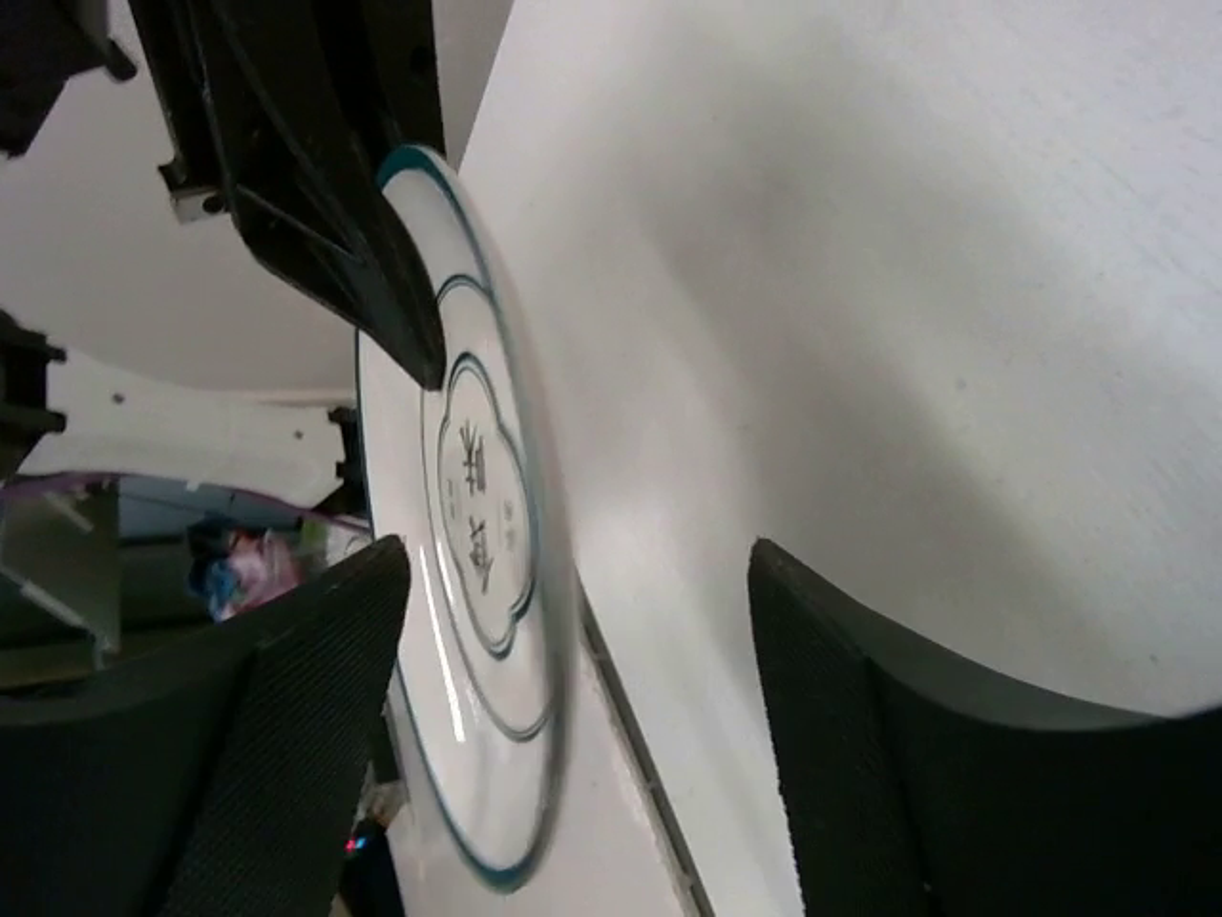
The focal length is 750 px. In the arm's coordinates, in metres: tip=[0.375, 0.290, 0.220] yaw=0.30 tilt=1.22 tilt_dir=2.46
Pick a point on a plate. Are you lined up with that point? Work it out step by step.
Plate: at (461, 457)
Going straight down, the gripper lands at: (1082, 522)
Offset right in the image ≈ -0.069 m
Offset up in the image ≈ 0.019 m
Image right, in the arm's axes = (cos(yaw), sin(yaw)) = (cos(0.30), sin(0.30)) = (0.955, 0.296)
Image up, in the arm's axes = (-sin(yaw), cos(yaw)) = (-0.296, 0.955)
Move = offset right · image right + offset up · image up = -0.069 · (0.955, 0.296) + 0.019 · (-0.296, 0.955) = (-0.072, -0.002) m
Goal = tip + move = (0.375, 0.290) + (-0.072, -0.002) = (0.303, 0.288) m
Distance to move = √((-0.072)² + (-0.002)²) = 0.072 m
Lined up (within 0.02 m)? 0.072 ≥ 0.02, so no
